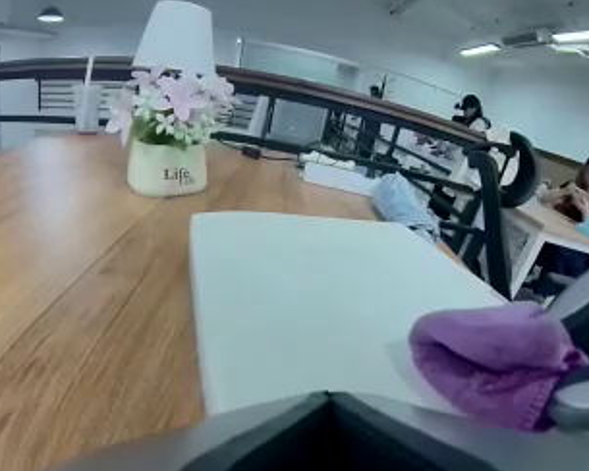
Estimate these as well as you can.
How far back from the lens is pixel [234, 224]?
Approx. 24.8 cm.

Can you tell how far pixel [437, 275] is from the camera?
Approx. 23.4 cm.

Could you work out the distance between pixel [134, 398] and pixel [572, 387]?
Approx. 22.8 cm.

